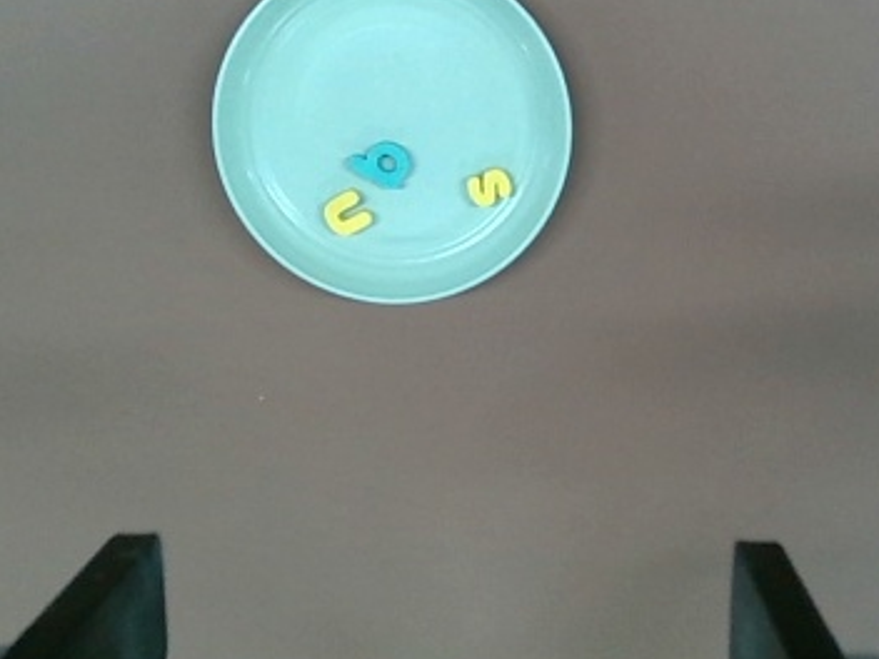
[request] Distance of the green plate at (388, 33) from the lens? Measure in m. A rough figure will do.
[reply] about 0.54 m
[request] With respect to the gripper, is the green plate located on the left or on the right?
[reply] left
